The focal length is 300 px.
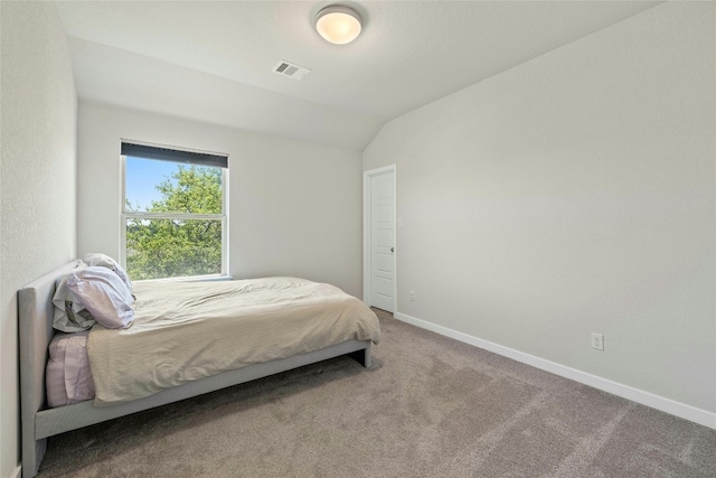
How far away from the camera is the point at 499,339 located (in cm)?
289

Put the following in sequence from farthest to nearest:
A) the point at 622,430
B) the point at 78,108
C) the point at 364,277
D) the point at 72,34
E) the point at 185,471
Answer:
the point at 364,277
the point at 78,108
the point at 72,34
the point at 622,430
the point at 185,471

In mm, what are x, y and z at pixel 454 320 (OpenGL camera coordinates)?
(1051, -887, -3295)

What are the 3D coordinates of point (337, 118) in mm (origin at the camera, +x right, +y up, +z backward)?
(-262, 1531, -3846)

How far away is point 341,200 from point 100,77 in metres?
2.85

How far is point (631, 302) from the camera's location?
2119 millimetres

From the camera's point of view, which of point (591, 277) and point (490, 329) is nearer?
point (591, 277)

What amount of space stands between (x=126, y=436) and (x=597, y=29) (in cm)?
407

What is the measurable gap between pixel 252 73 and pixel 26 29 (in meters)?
1.66

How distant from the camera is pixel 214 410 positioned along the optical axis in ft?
6.41

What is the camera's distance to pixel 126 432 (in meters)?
1.73

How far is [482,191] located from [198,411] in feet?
9.70

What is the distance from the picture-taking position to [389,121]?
409 cm

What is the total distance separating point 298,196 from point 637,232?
3.44 metres

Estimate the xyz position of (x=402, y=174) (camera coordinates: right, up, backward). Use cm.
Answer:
(57, 84, -392)

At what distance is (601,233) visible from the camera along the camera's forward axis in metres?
2.25

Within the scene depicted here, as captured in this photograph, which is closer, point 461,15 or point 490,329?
point 461,15

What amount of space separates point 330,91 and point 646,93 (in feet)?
8.47

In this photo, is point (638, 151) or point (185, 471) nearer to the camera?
point (185, 471)

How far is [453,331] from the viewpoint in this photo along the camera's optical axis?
130 inches

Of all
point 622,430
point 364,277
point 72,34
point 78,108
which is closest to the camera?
point 622,430

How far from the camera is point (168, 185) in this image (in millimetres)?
3363

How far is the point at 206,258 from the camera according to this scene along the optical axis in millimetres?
3568
